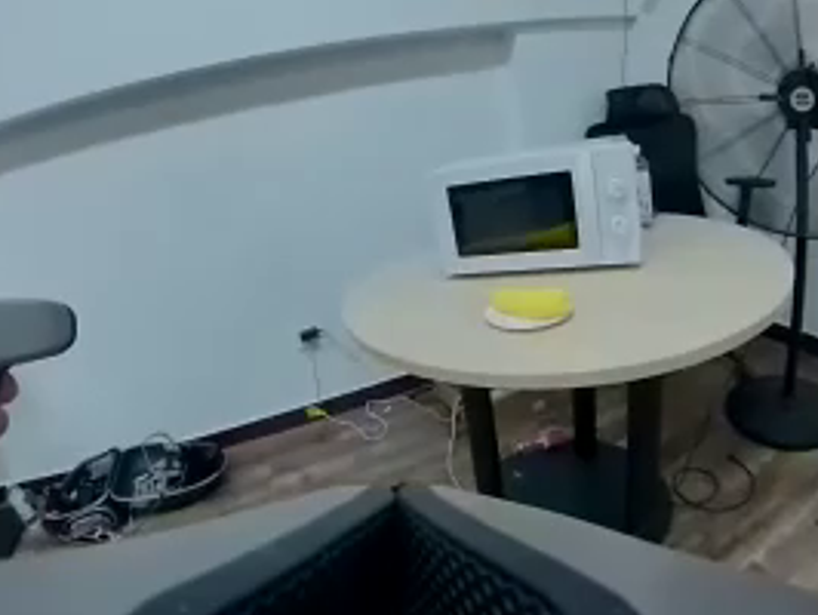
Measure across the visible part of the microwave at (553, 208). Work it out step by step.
Physical span ≈ 43.9 cm
Edge pixels: (438, 221), (646, 198)
Apparent span = sqrt((646 - 438)^2 + (221 - 198)^2) = 209 px
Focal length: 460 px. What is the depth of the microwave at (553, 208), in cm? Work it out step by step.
Distance from the camera = focal length * physical span / apparent span = 460 * 43.9 / 209 = 96.6 cm
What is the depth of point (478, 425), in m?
1.138
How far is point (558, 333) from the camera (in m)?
0.706
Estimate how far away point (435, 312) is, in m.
0.907
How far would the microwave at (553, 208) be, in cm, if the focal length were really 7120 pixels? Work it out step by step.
Distance from the camera = focal length * physical span / apparent span = 7120 * 43.9 / 209 = 1495.5 cm
